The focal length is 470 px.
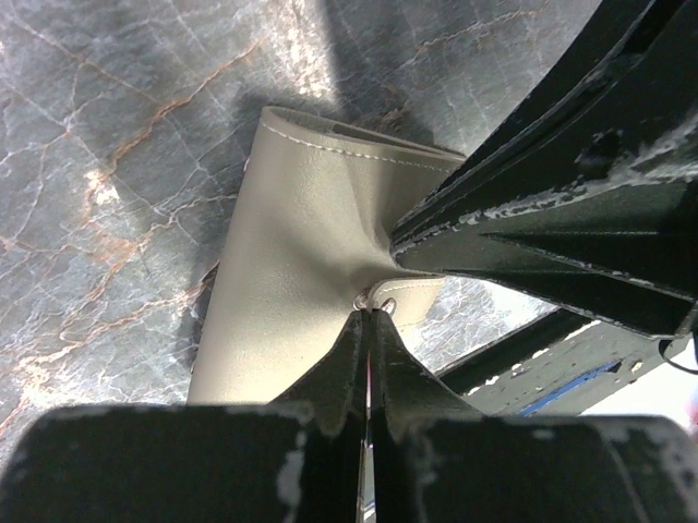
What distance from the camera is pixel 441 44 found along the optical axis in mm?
134

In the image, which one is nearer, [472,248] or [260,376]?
[472,248]

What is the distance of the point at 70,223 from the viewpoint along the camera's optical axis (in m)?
0.125

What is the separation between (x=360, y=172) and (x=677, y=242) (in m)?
0.077

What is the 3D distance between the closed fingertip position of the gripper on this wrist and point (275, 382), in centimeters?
3.8

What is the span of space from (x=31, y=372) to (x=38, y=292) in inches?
1.20

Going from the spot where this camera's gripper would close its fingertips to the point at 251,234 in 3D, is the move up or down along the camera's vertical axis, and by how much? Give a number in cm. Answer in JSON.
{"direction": "up", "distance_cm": 2.6}

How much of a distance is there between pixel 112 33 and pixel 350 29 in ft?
0.181

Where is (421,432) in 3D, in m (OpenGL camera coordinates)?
(0.005, -0.012, -0.034)

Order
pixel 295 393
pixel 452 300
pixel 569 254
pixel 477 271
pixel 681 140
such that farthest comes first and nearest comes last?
pixel 452 300 > pixel 477 271 > pixel 569 254 > pixel 295 393 > pixel 681 140

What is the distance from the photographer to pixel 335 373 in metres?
0.095

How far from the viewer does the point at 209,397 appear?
0.519ft

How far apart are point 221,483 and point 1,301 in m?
0.130

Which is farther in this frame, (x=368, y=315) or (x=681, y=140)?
(x=368, y=315)

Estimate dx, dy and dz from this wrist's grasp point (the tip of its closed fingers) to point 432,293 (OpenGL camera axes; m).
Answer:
(0.022, 0.008, -0.012)

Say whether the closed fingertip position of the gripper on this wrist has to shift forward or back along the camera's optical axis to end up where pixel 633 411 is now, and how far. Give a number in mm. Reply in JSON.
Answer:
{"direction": "forward", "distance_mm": 256}

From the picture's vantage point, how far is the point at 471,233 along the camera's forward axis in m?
0.118

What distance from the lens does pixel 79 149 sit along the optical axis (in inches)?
4.53

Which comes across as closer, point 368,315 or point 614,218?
point 614,218

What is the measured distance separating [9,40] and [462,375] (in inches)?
9.11

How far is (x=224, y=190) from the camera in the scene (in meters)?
0.135

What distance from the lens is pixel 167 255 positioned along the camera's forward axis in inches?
5.54

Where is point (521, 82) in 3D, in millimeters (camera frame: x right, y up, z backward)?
(57, 59, -152)

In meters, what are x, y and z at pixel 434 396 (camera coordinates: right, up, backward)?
(0.015, -0.024, -0.082)

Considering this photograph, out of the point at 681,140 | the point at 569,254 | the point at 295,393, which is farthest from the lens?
the point at 569,254

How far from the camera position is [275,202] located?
0.410ft

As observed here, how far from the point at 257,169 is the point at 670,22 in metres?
0.094
